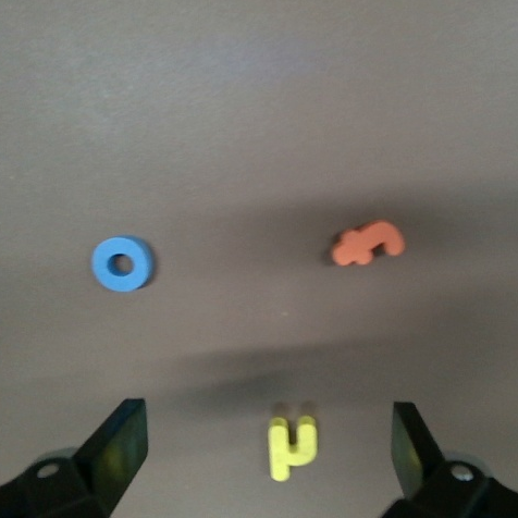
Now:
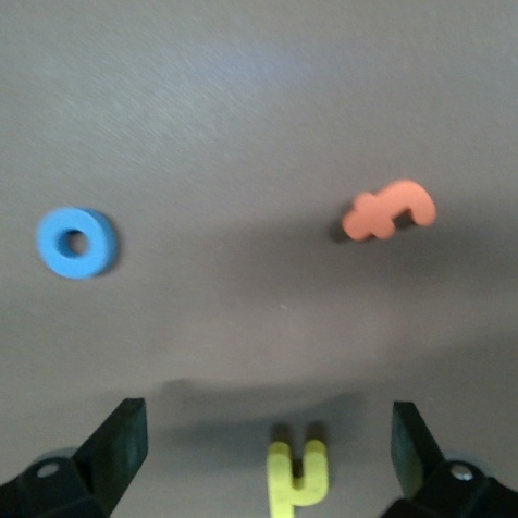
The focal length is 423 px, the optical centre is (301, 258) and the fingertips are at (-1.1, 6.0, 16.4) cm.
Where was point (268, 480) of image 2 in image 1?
[270, 445]
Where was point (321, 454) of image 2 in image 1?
[311, 425]
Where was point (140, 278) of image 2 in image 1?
[172, 290]
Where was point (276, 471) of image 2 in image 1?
[276, 439]
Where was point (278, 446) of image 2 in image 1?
[277, 420]
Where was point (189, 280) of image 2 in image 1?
[211, 292]
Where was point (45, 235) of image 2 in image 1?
[98, 258]
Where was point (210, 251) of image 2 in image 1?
[228, 271]
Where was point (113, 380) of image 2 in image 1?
[145, 368]
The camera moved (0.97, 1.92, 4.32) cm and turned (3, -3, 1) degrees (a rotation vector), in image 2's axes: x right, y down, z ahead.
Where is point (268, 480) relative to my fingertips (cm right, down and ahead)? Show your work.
In image 1: (270, 445)
Lens distortion: small
Corrected for the turn = (270, 445) rotated by (-3, 3, -1) degrees = (295, 472)
Disparity in x = 295 - 268 = 27 px
Pixels from centre = 295 - 301 = -6 px
Depth = (focal length * move right - pixels from centre * move ahead) / disparity = (423 * 0.97 - (-6) * 4.32) / 27 = (410.31 - (-25.92)) / 27 = 436.23 / 27 = 16.2 cm
Right of the camera = (x - centre x) * depth / focal length = (268 - 301) * 16.2 / 423 = -1.3 cm
Down from the camera = (y - centre y) * depth / focal length = (480 - 258) * 16.2 / 423 = 8.5 cm
Offset = (right, down, depth) - fingertips = (-1.3, 8.5, 16.2) - (-1.1, 6.0, 16.4) = (-0.2, 2.5, -0.2) cm
Between the fingers? no
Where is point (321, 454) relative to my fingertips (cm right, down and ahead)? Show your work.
In image 1: (311, 425)
Lens distortion: small
Corrected for the turn = (311, 425) rotated by (-3, 3, -1) degrees = (337, 451)
Disparity in x = 337 - 321 = 16 px
Pixels from centre = 337 - 301 = 36 px
Depth = (focal length * move right - pixels from centre * move ahead) / disparity = (423 * 0.97 - 36 * 4.32) / 16 = (410.31 - 155.52) / 16 = 254.79 / 16 = 15.9 cm
Right of the camera = (x - centre x) * depth / focal length = (321 - 301) * 15.9 / 423 = 0.8 cm
Down from the camera = (y - centre y) * depth / focal length = (454 - 258) * 15.9 / 423 = 7.4 cm
Offset = (right, down, depth) - fingertips = (0.8, 7.4, 15.9) - (-1.1, 6.0, 16.4) = (1.9, 1.4, -0.5) cm
Between the fingers? maybe
